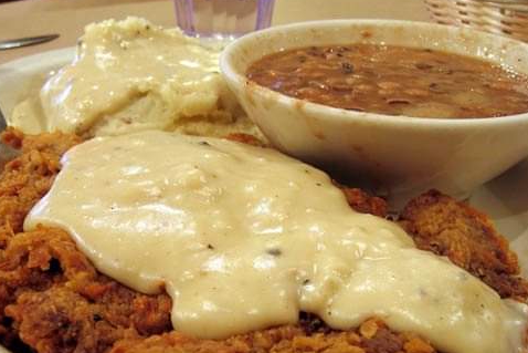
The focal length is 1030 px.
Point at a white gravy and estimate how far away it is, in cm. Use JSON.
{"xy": [268, 246], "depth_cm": 32.0}
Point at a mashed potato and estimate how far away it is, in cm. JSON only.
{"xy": [136, 86], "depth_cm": 42.5}
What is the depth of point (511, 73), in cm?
41.9
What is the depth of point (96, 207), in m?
0.34
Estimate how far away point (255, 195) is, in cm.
34.1
